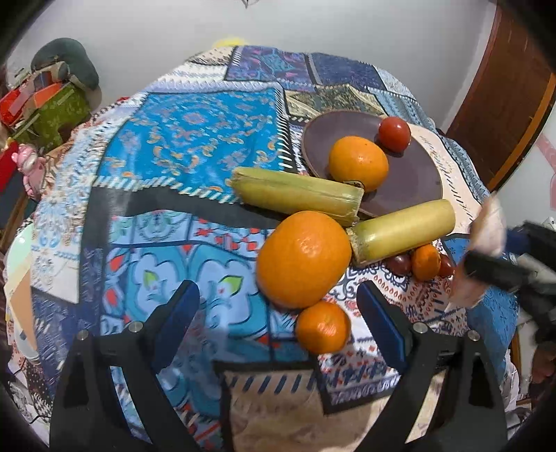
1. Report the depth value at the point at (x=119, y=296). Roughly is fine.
14 cm
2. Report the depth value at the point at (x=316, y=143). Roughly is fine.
24 cm
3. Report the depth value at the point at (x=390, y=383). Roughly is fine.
11 cm
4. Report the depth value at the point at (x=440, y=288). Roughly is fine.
16 cm
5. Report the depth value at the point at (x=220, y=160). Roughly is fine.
22 cm
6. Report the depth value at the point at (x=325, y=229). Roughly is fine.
13 cm
